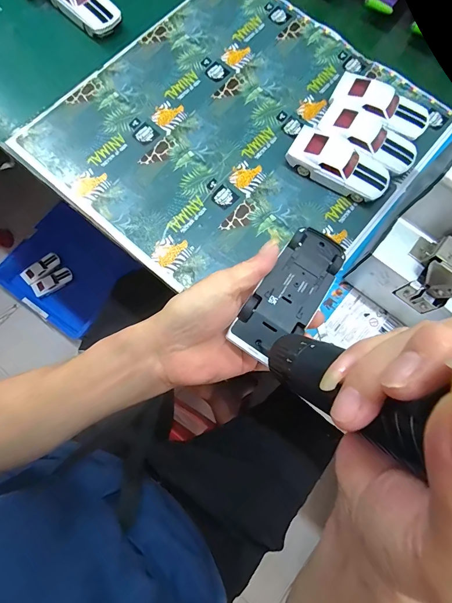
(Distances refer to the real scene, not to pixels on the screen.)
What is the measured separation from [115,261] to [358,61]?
3.017ft

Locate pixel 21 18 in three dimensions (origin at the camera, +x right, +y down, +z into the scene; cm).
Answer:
(-30.5, -42.2, 48.8)

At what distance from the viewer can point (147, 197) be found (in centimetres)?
42.1

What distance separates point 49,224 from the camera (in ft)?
3.684

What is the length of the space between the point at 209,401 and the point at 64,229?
30.24 inches

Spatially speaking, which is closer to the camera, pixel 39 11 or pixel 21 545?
pixel 21 545

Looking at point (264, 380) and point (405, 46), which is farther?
point (264, 380)

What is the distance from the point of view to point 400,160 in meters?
0.421

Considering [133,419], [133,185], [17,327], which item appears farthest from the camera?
[17,327]

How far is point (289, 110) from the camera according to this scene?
18.06 inches

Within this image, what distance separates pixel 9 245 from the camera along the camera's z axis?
120.3 cm

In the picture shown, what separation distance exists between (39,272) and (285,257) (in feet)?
3.621

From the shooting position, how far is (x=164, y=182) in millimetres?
428

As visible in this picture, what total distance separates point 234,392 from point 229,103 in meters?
0.748

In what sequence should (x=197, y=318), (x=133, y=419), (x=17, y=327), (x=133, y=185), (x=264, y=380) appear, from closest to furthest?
(x=197, y=318), (x=133, y=185), (x=133, y=419), (x=264, y=380), (x=17, y=327)

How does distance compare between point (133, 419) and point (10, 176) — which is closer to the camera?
point (133, 419)

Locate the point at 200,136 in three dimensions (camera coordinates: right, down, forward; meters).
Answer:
(-0.035, -0.223, 0.444)

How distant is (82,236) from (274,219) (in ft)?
3.023

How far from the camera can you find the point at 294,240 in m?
0.284

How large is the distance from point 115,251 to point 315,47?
872 mm

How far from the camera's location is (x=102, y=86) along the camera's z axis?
46.1 centimetres

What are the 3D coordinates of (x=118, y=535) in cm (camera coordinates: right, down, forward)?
(-11.5, 25.0, 35.0)

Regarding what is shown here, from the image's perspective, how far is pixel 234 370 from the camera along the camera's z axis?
27.2 centimetres
